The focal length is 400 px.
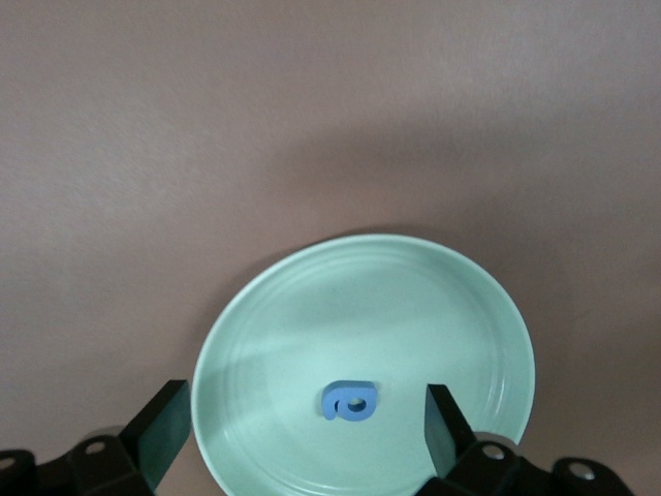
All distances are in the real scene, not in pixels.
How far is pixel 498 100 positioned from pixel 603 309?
0.509ft

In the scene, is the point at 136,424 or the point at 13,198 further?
the point at 13,198

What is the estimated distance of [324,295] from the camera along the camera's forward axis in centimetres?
23.6

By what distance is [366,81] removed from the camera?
0.710 feet

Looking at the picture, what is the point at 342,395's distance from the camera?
9.55 inches

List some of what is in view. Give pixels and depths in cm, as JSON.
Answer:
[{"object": "green plate", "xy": [362, 300], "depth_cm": 23.9}, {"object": "rounded blue letter", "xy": [349, 400], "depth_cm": 25.1}]

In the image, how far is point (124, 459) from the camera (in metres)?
0.100

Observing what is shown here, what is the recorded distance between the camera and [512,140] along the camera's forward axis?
232mm

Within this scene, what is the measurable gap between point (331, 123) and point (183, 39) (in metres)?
0.086

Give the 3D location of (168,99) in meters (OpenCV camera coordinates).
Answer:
(-0.086, -0.080, 0.208)

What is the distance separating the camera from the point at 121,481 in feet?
0.280

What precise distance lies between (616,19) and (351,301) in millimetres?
218

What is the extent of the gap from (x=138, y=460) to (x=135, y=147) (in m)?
0.160

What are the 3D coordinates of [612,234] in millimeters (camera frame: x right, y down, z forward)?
(177, -12, 252)

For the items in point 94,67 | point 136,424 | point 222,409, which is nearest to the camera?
point 136,424

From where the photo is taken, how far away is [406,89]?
22.0 centimetres

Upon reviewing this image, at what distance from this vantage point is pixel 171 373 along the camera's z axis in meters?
0.242

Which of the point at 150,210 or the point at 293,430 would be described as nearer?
the point at 150,210
